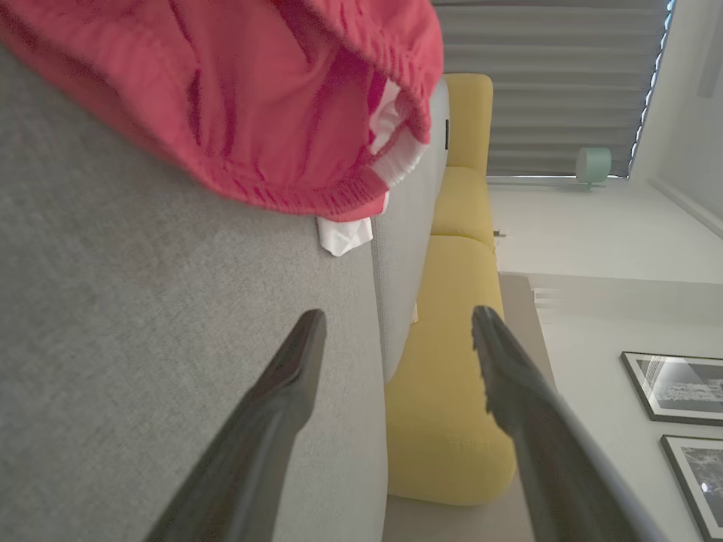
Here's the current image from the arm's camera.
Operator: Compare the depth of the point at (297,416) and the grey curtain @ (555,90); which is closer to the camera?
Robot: For the point at (297,416) versus the grey curtain @ (555,90), closer to the camera is the point at (297,416).
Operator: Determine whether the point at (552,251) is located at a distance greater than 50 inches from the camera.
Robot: yep
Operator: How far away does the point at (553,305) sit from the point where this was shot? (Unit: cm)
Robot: Along the camera's viewing axis, the point at (553,305) is 205.2 centimeters out.
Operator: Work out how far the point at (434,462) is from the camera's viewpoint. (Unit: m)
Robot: The point at (434,462) is at a depth of 0.870 meters.
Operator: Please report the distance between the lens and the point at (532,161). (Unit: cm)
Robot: Along the camera's viewing axis, the point at (532,161) is 360.9 centimeters out.
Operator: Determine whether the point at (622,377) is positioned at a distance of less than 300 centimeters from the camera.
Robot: yep
